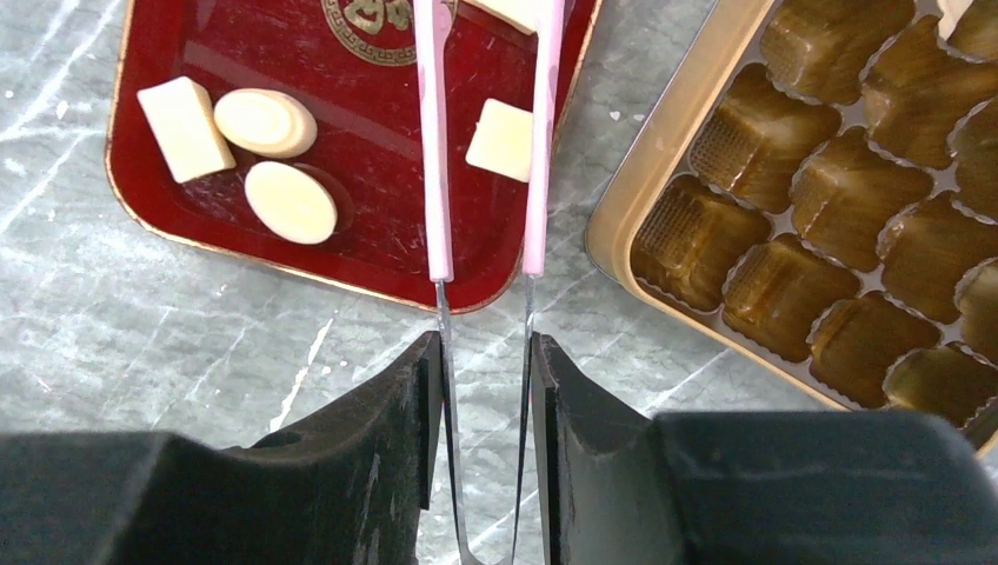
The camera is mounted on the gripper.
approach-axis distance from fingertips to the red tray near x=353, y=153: 10.1 centimeters
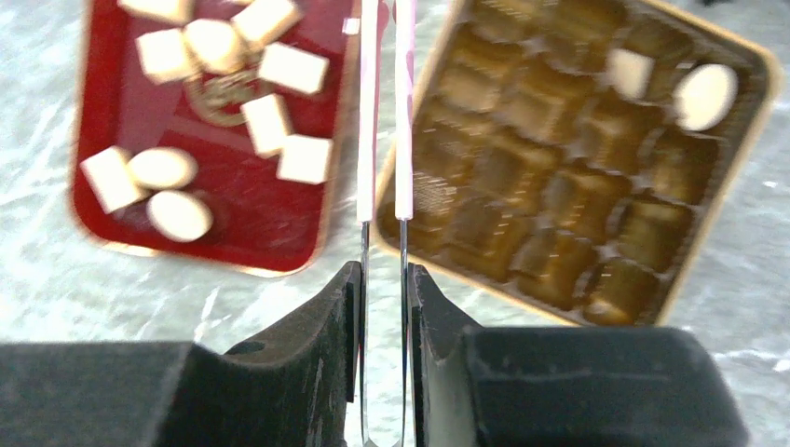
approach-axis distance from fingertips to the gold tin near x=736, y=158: 8.9 centimeters
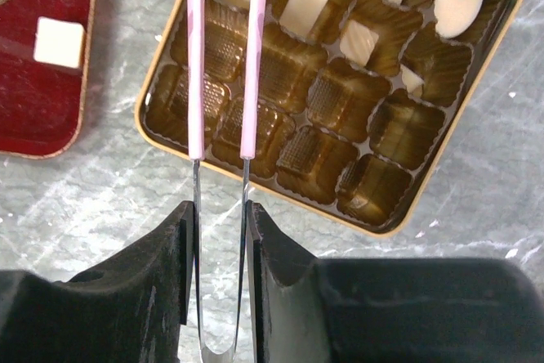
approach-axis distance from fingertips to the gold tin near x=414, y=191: 4.9 centimeters
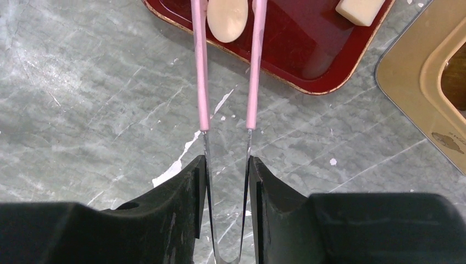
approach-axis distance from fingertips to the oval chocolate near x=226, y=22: 7.8 centimeters
